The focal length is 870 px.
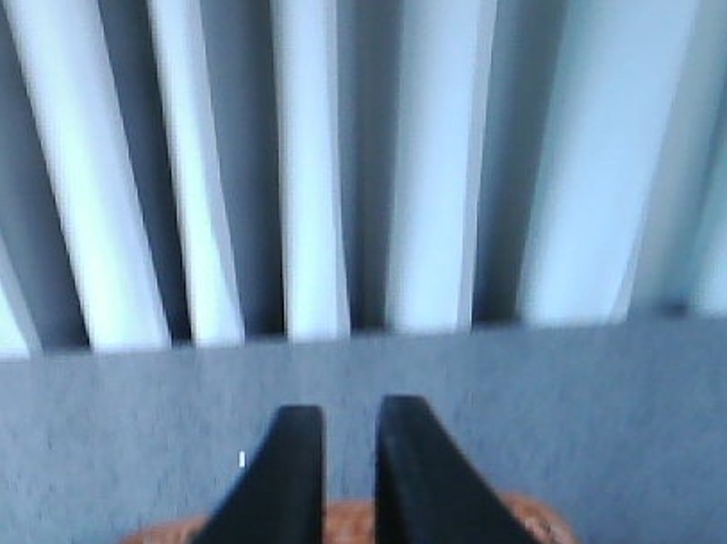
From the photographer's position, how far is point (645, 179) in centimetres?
59.0

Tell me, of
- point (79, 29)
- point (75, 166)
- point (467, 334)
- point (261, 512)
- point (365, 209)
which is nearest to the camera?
point (261, 512)

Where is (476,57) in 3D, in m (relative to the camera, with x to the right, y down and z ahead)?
(0.069, -0.131, 0.530)

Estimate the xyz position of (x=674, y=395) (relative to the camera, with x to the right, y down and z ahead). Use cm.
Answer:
(22.1, 8.8, 63.0)

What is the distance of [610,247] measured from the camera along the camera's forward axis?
63.4cm

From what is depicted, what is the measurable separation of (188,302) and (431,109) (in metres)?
0.243

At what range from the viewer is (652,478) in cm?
57.2

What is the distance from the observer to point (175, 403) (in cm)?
62.1

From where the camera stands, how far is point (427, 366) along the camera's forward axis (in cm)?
64.9

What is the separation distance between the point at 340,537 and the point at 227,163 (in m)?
0.258

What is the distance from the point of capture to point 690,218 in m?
0.666

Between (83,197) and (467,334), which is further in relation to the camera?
(467,334)

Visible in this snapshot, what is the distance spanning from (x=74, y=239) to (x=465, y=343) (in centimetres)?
29.5

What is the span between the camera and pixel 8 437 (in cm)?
59.7

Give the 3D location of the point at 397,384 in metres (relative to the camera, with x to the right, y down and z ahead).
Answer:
(0.025, 0.081, 0.636)

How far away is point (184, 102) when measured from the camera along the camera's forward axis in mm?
542

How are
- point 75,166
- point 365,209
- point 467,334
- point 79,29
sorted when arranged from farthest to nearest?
1. point 467,334
2. point 365,209
3. point 75,166
4. point 79,29

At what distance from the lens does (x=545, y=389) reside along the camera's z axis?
2.072 feet

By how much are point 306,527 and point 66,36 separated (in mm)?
486

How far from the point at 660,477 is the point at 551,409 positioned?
83 mm

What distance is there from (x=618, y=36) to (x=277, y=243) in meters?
0.278

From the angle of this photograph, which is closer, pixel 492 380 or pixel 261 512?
pixel 261 512
